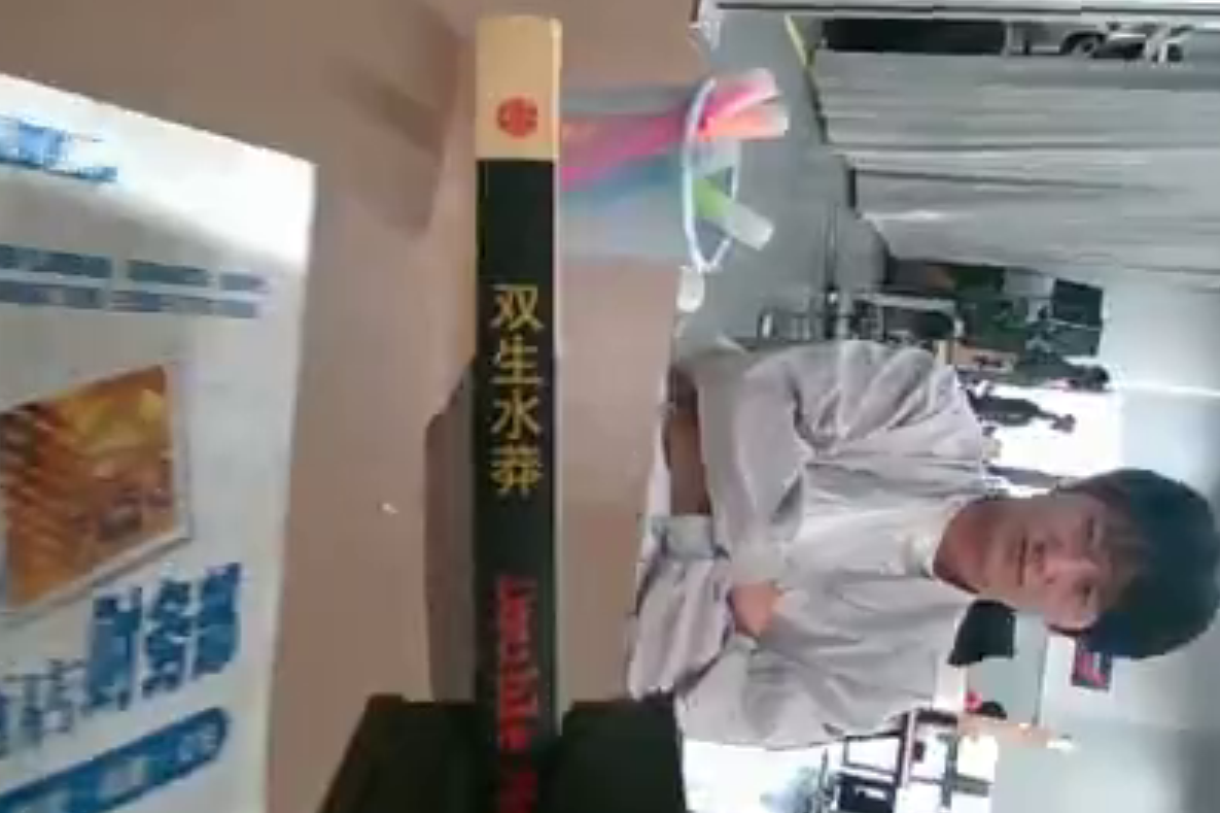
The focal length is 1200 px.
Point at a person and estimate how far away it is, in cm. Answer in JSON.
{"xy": [838, 520], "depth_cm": 132.6}
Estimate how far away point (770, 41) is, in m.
4.572
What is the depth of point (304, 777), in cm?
45.1
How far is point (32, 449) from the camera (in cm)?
24.9
